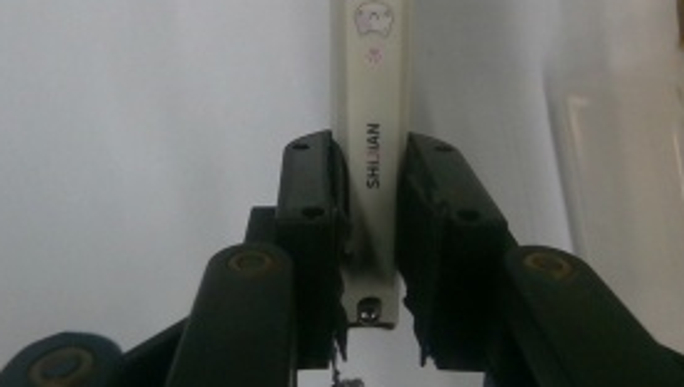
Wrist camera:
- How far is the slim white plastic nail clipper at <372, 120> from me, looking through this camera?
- About 8.6cm
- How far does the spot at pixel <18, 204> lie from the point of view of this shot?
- About 18.6cm
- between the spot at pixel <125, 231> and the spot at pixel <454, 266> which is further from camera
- The spot at pixel <125, 231>
